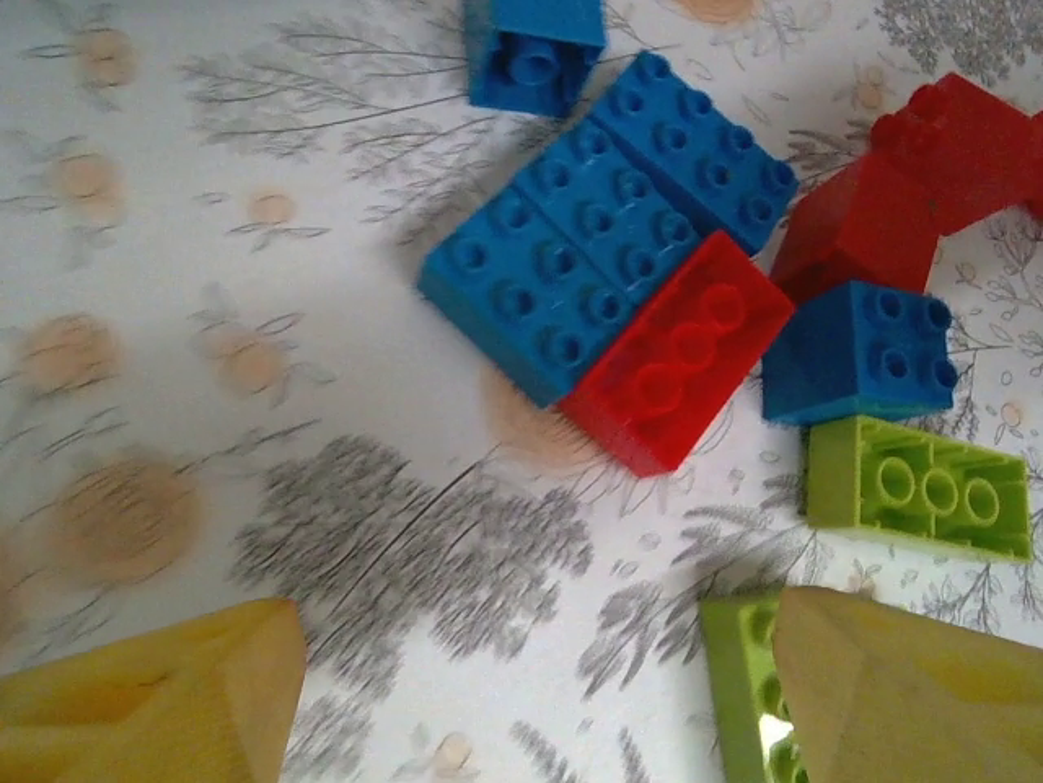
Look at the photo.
> In the wrist camera image, does the upturned red brick at 677,349 need to be moved right or left to be at the small blue brick at 862,349?
right
> Is the gripper opening of 1.6cm too narrow to fit around the upturned red brick at 677,349? Answer yes or no.
Yes
> To put the green brick at 742,687 at the upturned red brick at 677,349, which way in the frame must it move? Answer with up or down.
up
> Quick one: in the image, is the green brick at 742,687 down or up from the small blue brick at 862,349?
down
